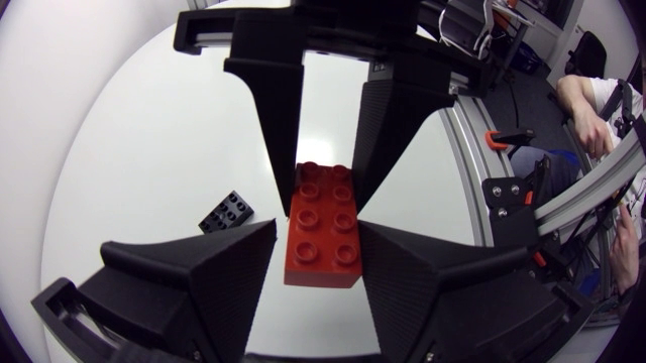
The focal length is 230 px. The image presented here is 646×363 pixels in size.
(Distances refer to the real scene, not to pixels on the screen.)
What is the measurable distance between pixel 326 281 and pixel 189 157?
0.301 meters

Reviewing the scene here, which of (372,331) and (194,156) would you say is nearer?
(372,331)

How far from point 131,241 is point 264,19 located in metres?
0.345

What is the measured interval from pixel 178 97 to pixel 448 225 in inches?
19.87

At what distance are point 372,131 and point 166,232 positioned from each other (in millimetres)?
293

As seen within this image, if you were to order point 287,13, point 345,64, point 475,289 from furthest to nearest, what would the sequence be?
point 345,64 → point 287,13 → point 475,289

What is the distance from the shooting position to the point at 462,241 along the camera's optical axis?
234 millimetres

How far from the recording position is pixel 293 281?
90mm

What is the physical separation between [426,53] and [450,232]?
0.783 feet

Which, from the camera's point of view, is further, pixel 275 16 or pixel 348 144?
pixel 348 144

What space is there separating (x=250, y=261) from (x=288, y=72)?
0.069 meters

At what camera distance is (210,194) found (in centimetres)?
28.1

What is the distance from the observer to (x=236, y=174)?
29.5 cm

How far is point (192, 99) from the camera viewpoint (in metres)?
0.377

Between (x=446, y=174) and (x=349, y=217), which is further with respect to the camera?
(x=446, y=174)

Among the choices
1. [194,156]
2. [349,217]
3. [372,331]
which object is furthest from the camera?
[194,156]

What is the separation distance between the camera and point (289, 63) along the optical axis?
0.079m

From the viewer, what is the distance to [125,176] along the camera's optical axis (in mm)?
300

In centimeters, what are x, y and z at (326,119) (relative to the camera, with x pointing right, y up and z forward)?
(2.1, 6.6, 33.5)

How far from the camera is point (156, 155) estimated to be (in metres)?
0.318

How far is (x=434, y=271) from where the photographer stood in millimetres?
40

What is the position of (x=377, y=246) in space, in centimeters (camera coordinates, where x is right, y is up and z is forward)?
(2.3, -2.9, 7.5)

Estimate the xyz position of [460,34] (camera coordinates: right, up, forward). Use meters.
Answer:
(0.221, 0.192, 0.248)
